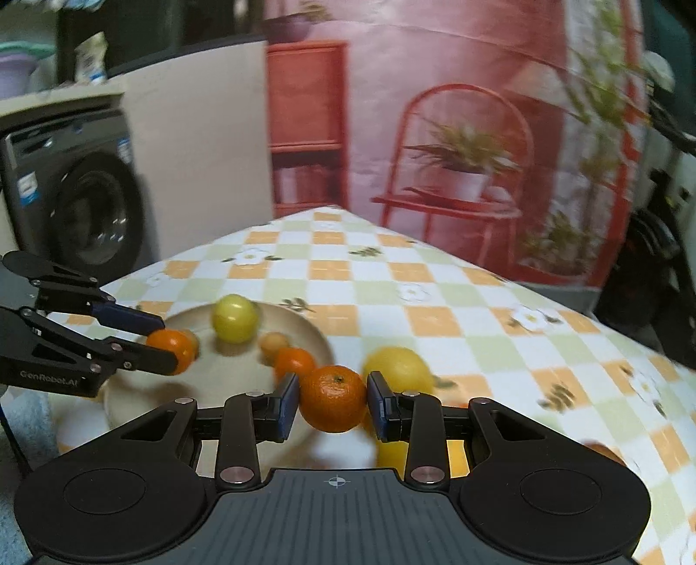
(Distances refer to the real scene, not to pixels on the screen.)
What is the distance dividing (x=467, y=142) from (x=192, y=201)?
102.4 cm

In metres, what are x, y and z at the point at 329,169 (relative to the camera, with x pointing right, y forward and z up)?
(-0.010, 0.814, 0.356)

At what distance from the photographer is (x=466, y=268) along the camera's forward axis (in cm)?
45.4

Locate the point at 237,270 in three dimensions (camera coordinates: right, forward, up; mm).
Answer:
(-132, 437, 46)

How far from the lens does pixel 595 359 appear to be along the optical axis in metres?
0.28

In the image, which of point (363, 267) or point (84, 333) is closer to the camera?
point (84, 333)

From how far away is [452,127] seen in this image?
2.403ft

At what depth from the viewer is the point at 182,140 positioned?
1.04 m

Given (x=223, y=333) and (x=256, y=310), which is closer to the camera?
(x=223, y=333)

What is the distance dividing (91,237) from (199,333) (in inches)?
42.91

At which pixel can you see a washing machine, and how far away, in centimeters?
[78,204], 88.1 centimeters

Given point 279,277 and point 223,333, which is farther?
point 279,277

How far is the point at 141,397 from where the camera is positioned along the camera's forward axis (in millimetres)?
239

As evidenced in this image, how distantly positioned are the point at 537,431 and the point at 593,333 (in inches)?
15.17

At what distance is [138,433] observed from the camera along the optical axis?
0.07 metres

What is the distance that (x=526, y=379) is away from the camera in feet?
0.88

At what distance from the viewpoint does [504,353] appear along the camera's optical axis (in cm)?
30.1
